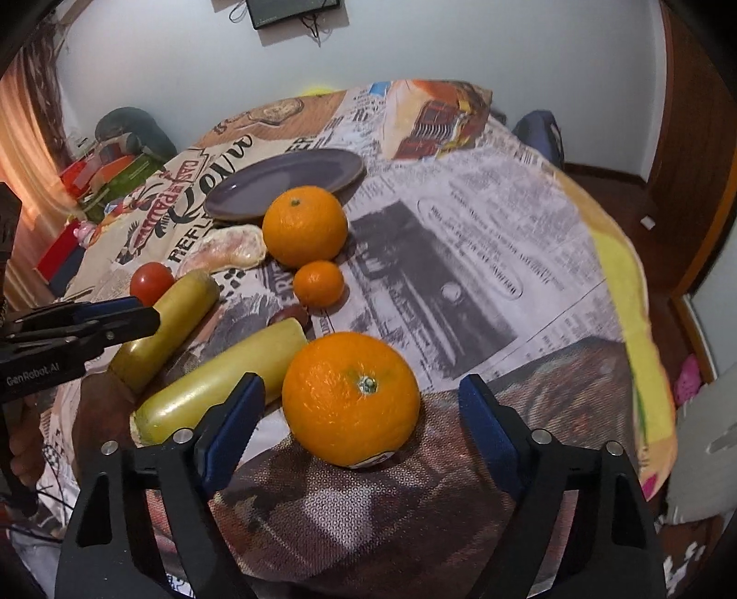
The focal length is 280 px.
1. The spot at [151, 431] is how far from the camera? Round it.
0.10 metres.
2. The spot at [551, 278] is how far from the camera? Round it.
0.17 metres.
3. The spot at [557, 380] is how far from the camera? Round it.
0.13 metres.
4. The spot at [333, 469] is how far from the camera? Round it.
0.12 metres.
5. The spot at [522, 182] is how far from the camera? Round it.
0.25 metres.
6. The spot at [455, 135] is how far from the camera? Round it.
0.34 metres.
